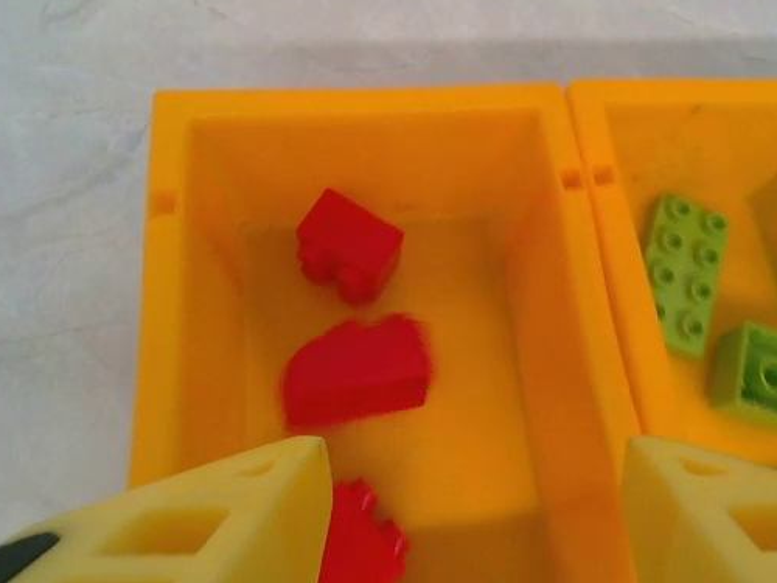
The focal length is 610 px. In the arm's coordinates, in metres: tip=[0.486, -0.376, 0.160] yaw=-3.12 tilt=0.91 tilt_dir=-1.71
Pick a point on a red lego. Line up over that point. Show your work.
Red lego: pixel (350, 247)
Spot straight below the gripper: (401, 499)
Error right in the picture ≈ -0.023 m
Error up in the picture ≈ 0.077 m
Picture right, in the arm's axes = (cos(yaw), sin(yaw)) = (cos(-3.12), sin(-3.12)) = (-1.000, -0.022)
Picture up, in the arm's axes = (-sin(yaw), cos(yaw)) = (0.022, -1.000)
Move = error right × picture right + error up × picture up = -0.023 × (-1.000, -0.022) + 0.077 × (0.022, -1.000) = (0.025, -0.076) m
New position = tip + move = (0.486, -0.376) + (0.025, -0.076) = (0.511, -0.452) m
Distance to move = √(0.025² + (-0.076)²) = 0.080 m
Already lined up (within 0.02 m)? 0.080 ≥ 0.02, so no
